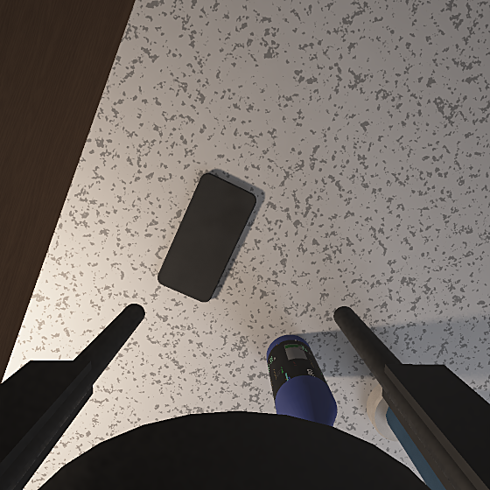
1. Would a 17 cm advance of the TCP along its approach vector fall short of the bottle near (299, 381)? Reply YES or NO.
NO
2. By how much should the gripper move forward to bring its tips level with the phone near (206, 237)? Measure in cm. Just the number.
21.7
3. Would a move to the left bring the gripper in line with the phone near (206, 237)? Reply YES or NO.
YES
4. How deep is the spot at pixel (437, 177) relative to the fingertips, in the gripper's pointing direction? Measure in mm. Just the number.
232
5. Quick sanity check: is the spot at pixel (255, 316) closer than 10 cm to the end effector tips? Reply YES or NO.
NO
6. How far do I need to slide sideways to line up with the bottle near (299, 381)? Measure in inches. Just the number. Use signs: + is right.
2.4
